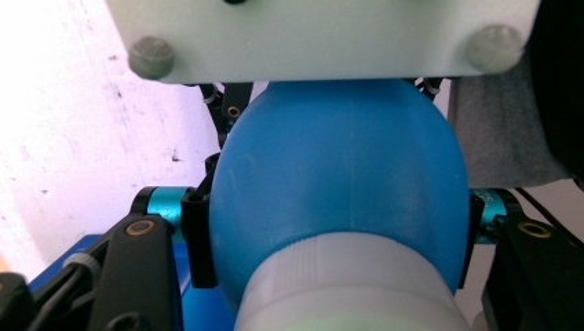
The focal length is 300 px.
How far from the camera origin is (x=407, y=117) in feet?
0.222

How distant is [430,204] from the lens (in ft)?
0.217

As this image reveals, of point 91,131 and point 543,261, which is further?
point 91,131

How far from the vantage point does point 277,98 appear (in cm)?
7.1

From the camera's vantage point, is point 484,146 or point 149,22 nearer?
point 149,22

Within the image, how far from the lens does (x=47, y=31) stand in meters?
0.250

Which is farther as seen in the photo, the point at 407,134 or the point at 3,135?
the point at 3,135

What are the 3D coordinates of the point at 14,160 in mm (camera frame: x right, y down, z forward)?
(-283, -5, 303)

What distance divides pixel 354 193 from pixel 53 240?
41.1cm

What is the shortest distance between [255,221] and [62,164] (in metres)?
0.326

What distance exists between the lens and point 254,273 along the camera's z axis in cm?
6.3

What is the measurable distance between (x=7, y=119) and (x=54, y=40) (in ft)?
0.323

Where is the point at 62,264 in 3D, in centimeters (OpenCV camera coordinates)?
(-22.6, 9.7, 29.2)

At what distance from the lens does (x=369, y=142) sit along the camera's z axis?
0.066 meters

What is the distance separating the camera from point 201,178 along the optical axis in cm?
30.2

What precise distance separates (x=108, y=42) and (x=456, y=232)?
0.293m

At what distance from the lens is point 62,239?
13.46 inches

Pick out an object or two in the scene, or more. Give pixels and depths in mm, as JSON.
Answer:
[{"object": "blue bottle", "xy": [345, 171], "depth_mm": 65}, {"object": "white ribbed cap", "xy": [345, 286], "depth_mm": 50}]
